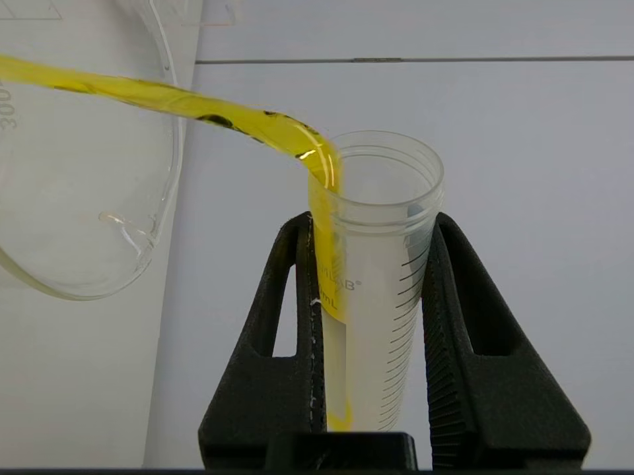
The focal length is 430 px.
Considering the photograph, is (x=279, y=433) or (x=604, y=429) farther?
(x=604, y=429)

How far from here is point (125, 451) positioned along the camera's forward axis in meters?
0.298

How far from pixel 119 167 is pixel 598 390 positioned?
385mm

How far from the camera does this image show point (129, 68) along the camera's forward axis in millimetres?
298

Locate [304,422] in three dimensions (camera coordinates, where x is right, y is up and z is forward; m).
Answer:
(-0.003, -0.041, 0.093)

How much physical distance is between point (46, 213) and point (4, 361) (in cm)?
7.3

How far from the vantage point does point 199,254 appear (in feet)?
1.227

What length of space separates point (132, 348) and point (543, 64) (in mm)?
420

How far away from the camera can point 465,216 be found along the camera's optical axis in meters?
0.360

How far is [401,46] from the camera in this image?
40.4 centimetres

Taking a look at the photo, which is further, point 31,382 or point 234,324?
point 234,324

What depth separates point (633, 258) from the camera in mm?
339

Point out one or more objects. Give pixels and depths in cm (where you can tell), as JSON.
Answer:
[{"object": "beaker", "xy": [51, 198]}, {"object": "stream", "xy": [170, 99]}, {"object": "tube", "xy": [375, 283], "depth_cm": 15.1}]

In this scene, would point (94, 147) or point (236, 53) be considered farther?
point (236, 53)

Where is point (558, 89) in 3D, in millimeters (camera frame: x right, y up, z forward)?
(217, 133, 379)

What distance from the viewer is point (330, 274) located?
0.510ft

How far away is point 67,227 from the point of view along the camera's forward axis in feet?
0.782

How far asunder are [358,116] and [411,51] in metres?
0.082
